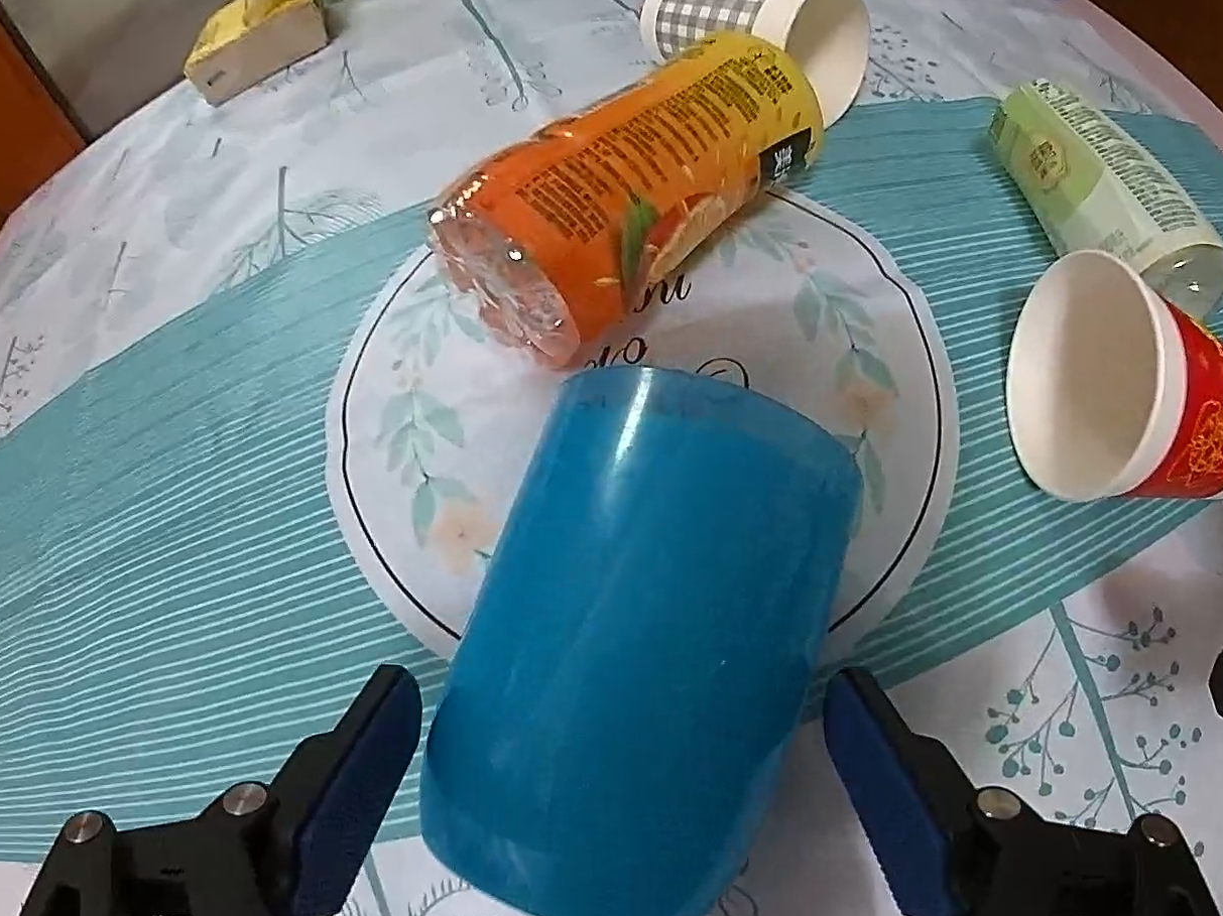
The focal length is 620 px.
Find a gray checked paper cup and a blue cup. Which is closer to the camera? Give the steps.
Gray checked paper cup: pixel (828, 49), depth ≈ 20.5 cm
Blue cup: pixel (631, 668), depth ≈ 9.7 cm
Comparison: 9.7 < 20.5
Closer to the camera: blue cup
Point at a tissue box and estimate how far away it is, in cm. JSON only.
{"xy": [245, 54], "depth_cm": 28.1}
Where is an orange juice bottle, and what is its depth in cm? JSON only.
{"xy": [559, 232], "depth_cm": 13.6}
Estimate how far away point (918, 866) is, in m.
0.069
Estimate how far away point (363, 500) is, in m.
0.176
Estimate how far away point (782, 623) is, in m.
0.106
